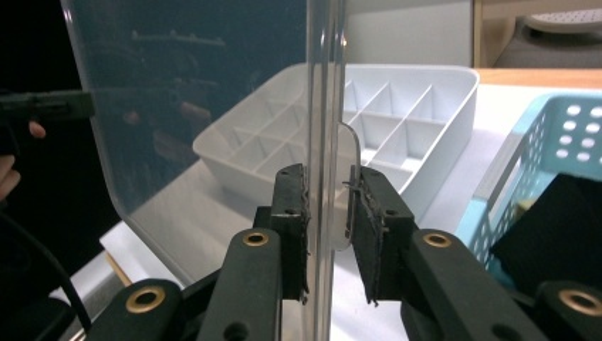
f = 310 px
what depth is pixel [29, 104] at
No need to be exact. Reply in plain English.
The z-distance from the camera to pixel [29, 104] is 0.3 m.
what depth is pixel [381, 49] at
No need to be exact. Reply in plain English.
The z-distance from the camera to pixel [381, 49] is 1.6 m.
what depth is pixel [73, 208] at
No need to be exact. Reply in plain English.
The z-distance from the camera to pixel [73, 208] is 1.2 m.
what depth is pixel [545, 61] at
No need to be exact. Reply in plain English.
The z-distance from the camera to pixel [545, 61] is 1.4 m.
what depth is pixel [456, 60] at
No need to be exact. Reply in plain English.
The z-distance from the camera to pixel [456, 60] is 1.5 m.
what depth is pixel [533, 243] at
No need to be exact. Reply in plain English.
The z-distance from the camera to pixel [533, 243] is 0.2 m.
Need depth of pixel [372, 58] from the camera. No need to be exact. Reply in plain English.
In this image, the depth of pixel [372, 58] is roughly 1.7 m.
